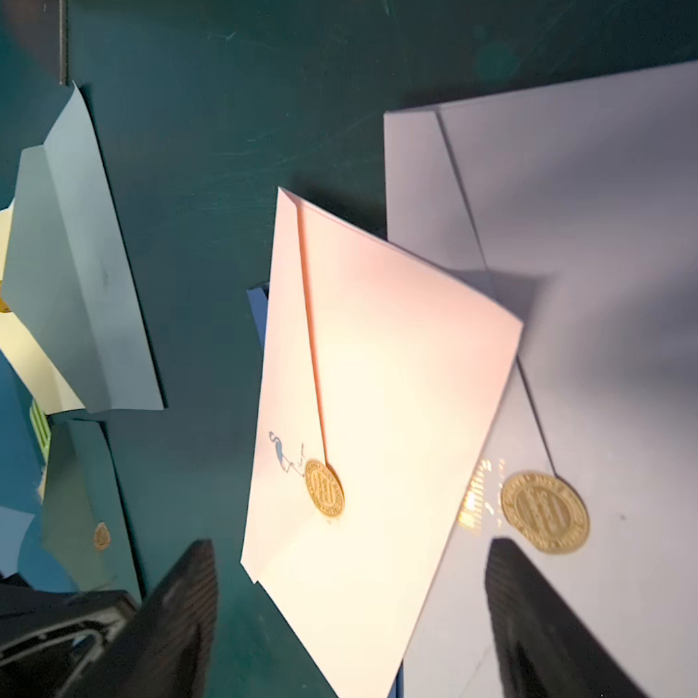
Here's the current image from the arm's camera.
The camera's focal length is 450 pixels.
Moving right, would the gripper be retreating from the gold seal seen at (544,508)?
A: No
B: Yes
A
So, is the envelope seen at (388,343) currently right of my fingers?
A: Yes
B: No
A
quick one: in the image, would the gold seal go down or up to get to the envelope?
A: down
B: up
B
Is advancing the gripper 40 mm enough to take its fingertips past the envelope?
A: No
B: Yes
A
